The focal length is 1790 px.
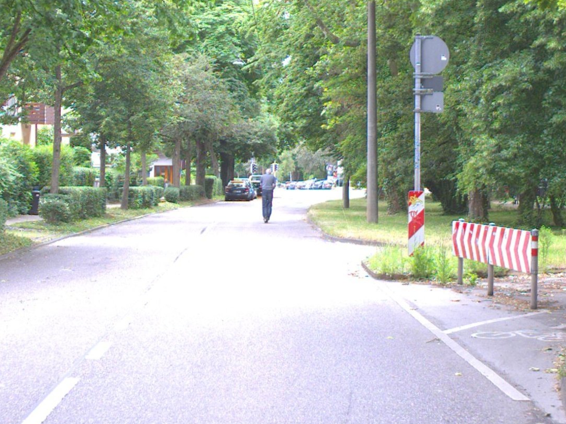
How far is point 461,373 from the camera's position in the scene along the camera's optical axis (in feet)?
46.8

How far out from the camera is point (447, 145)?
5523cm

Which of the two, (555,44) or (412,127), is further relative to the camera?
(412,127)

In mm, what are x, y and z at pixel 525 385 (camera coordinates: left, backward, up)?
(-1817, -13468, -1288)

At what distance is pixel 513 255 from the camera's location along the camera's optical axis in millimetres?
23322

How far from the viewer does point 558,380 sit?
13947 mm

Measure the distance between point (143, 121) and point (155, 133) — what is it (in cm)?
96

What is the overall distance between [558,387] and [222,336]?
15.0 feet

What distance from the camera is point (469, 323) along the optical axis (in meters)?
19.2

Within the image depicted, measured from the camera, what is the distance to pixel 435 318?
1974 cm

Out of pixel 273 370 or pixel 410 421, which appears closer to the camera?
pixel 410 421

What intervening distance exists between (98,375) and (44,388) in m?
0.96

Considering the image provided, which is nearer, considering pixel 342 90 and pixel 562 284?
pixel 562 284

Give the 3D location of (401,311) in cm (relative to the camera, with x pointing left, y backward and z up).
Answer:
(-136, -2070, -114)

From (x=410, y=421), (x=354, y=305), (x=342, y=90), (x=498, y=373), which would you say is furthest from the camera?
(x=342, y=90)

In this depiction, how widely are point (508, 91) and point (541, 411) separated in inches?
1219

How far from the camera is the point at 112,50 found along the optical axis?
49118mm

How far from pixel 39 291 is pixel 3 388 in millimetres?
10929

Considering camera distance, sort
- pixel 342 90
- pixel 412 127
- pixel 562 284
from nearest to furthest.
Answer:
pixel 562 284
pixel 412 127
pixel 342 90

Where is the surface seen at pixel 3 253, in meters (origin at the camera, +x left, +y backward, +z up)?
(5.10, -32.67, -0.76)

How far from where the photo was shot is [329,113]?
79447 millimetres

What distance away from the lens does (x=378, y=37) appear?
187 feet

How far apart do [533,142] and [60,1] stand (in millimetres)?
11310
